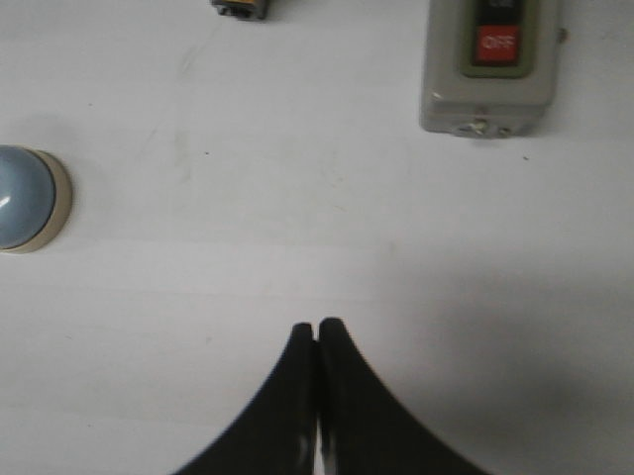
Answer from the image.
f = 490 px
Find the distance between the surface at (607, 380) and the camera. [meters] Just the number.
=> 0.260
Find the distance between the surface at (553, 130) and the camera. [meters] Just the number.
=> 0.277
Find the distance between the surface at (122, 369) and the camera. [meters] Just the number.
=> 0.283
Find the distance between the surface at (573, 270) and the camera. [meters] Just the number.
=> 0.267
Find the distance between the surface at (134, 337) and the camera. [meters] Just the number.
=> 0.285
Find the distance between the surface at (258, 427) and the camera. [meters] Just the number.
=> 0.072
